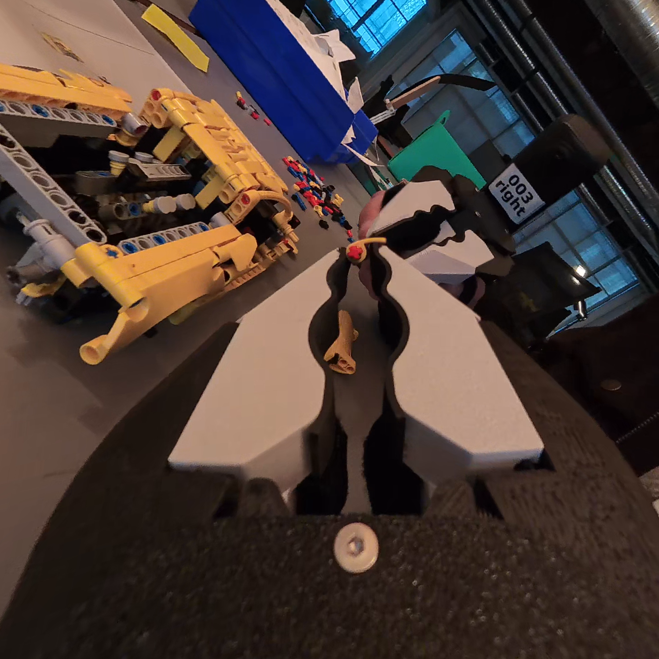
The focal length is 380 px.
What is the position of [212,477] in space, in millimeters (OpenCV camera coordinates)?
(-18, 23, 67)

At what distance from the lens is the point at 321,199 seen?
1.596 feet

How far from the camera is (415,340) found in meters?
0.089

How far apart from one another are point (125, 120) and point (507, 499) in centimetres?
22.1

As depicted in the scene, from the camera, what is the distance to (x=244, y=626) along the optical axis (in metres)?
0.049

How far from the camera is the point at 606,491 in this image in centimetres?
5.9

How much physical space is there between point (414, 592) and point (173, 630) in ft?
0.092

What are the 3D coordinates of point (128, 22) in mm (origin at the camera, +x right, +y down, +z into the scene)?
(-194, -304, 356)

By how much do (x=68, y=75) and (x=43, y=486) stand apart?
168 millimetres

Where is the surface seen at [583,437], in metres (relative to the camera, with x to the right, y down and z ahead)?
(0.047, 0.019, 0.067)

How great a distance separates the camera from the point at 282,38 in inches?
18.86

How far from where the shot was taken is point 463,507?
0.059m

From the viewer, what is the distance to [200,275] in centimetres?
16.3

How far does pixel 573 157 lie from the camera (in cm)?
22.0

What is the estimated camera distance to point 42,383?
0.473ft

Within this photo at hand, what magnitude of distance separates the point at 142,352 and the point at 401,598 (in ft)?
0.525
